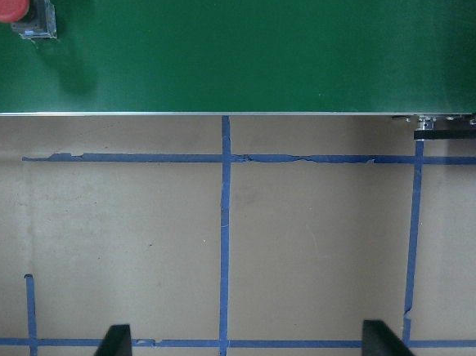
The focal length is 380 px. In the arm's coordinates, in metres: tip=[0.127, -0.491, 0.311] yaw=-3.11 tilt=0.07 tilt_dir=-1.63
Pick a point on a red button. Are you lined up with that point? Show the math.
Red button: pixel (2, 9)
Where the gripper would land: (225, 228)
Gap right in the image ~ -0.188 m
Gap up in the image ~ 0.211 m
Image right, in the arm's axes = (cos(yaw), sin(yaw)) = (cos(-3.11), sin(-3.11)) = (-1.000, -0.032)
Image up, in the arm's axes = (-sin(yaw), cos(yaw)) = (0.032, -1.000)
Move = gap right * image right + gap up * image up = -0.188 * (-1.000, -0.032) + 0.211 * (0.032, -1.000) = (0.195, -0.205) m
Goal = tip + move = (0.127, -0.491) + (0.195, -0.205) = (0.322, -0.696) m
Length of the move = sqrt(0.195**2 + (-0.205)**2) = 0.283 m
Lined up (within 0.02 m)? 0.283 >= 0.02, so no
